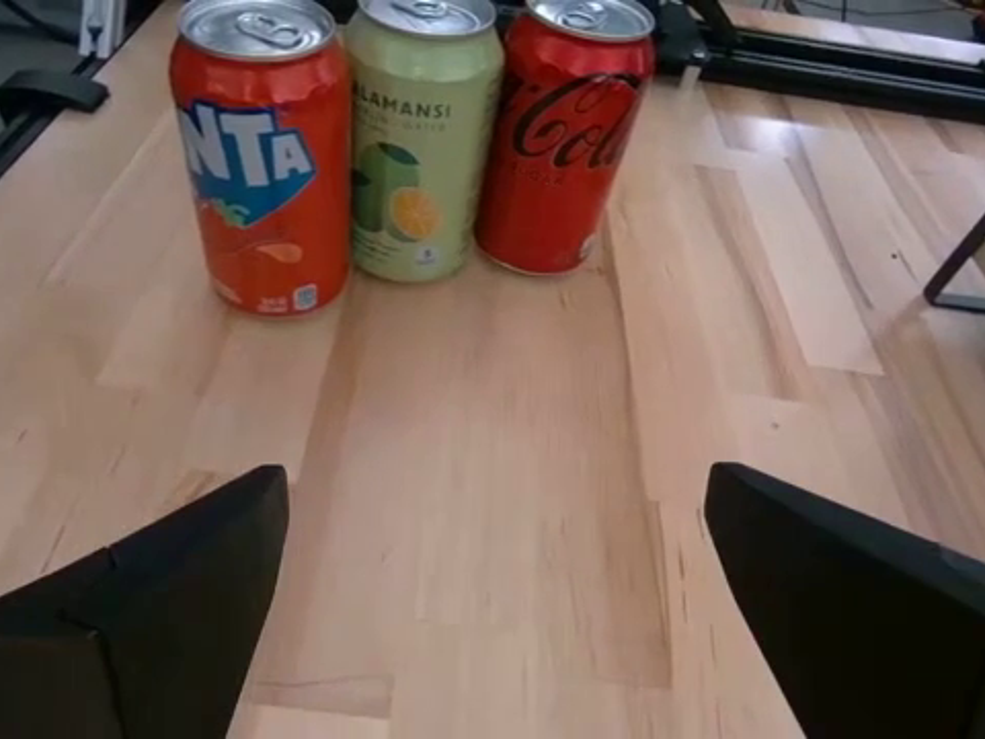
Query: If the red cola can at pixel (577, 79) tows the green can at pixel (421, 42) behind it, which way is the pair heading in the image, left or right? Return JSON.
Result: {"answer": "right"}
Query: From the camera's angle, does the green can at pixel (421, 42) head right if it's pushed at the red cola can at pixel (577, 79)? Return JSON.
Result: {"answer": "yes"}
